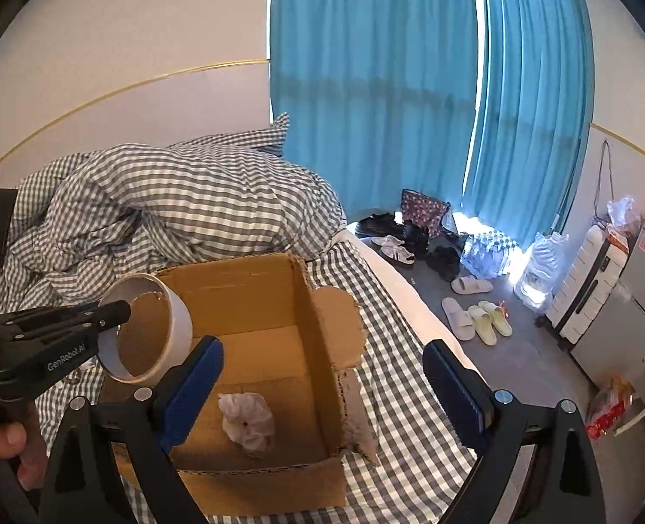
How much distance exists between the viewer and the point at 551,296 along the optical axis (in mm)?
1125

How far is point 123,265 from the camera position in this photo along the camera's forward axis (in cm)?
50.7

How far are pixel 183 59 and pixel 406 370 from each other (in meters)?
1.492

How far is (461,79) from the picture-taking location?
1399mm

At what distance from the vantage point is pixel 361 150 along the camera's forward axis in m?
1.567

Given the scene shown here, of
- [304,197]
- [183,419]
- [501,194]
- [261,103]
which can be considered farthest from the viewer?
[501,194]

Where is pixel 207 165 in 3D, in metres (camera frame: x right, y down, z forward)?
(-0.200, -0.170, 0.412)

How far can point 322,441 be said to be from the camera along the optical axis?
28.3cm

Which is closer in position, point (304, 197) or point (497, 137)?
point (304, 197)

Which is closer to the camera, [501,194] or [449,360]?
[449,360]

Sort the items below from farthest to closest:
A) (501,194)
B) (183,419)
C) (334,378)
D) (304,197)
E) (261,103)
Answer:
(501,194)
(261,103)
(304,197)
(334,378)
(183,419)

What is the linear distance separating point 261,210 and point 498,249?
5.033 feet

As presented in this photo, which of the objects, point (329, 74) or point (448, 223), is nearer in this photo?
point (329, 74)

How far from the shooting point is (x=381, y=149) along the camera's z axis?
63.45 inches

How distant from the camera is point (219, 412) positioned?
0.312 meters

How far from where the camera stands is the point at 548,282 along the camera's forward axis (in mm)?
1104

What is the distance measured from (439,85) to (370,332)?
1.815 m

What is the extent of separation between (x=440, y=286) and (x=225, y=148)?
4.303ft

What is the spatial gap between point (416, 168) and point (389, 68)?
76.5 cm

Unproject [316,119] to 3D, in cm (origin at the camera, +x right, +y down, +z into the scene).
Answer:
(-3.5, -80.7, 134.6)

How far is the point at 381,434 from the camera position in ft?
0.938

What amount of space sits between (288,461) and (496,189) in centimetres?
219.6

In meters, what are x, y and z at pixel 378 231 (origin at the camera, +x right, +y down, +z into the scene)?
(0.386, -0.214, 1.805)
